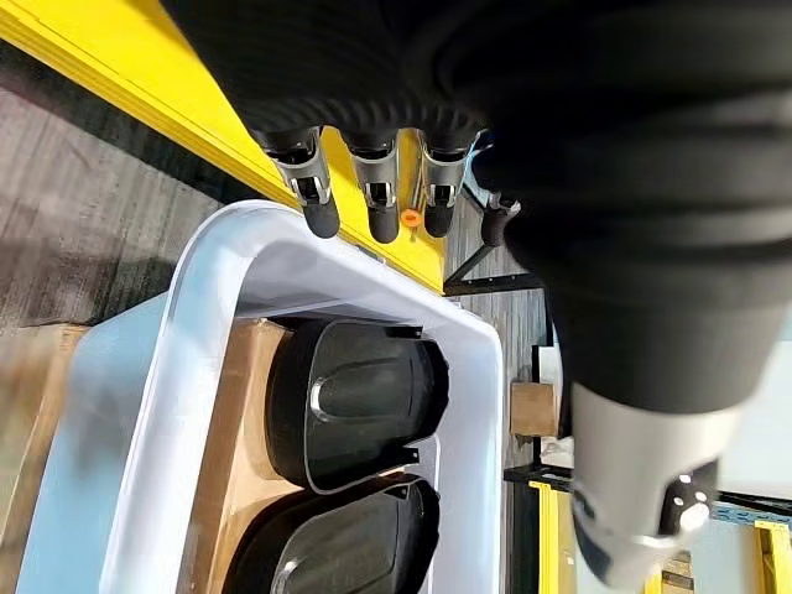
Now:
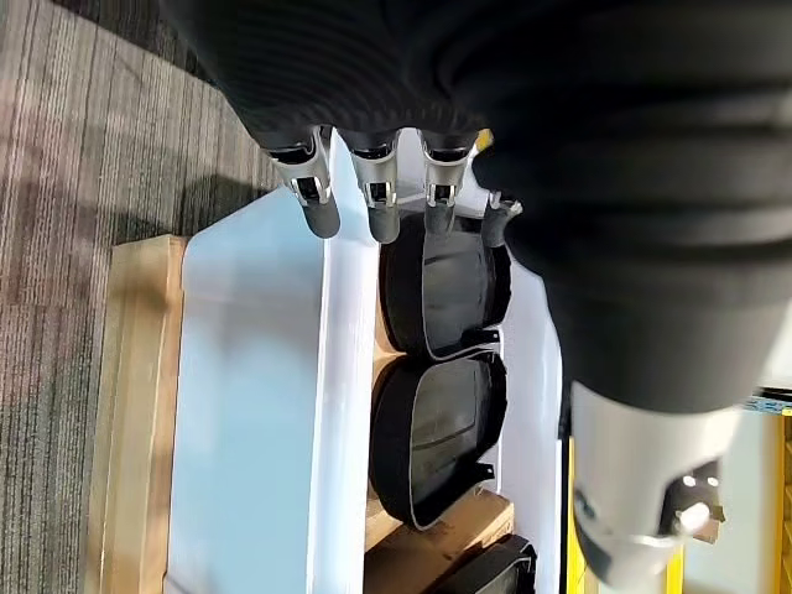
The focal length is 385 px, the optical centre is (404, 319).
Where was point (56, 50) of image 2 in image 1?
[1, 132]
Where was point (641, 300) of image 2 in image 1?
on the gripper
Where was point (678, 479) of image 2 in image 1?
on the gripper
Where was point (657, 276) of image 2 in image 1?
on the gripper
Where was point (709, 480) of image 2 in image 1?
on the gripper
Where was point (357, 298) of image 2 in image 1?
[174, 452]
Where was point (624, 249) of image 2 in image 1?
on the gripper
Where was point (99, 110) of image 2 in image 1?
[35, 191]
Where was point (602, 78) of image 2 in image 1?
on the gripper
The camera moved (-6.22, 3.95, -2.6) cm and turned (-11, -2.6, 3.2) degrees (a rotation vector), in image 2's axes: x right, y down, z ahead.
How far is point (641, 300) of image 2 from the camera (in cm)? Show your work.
Match in image 1: it moves with the camera, so can't triangulate
Estimated depth: about 5.3 cm
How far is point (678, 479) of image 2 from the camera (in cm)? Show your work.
Match in image 1: it moves with the camera, so can't triangulate
Estimated depth: about 6.3 cm
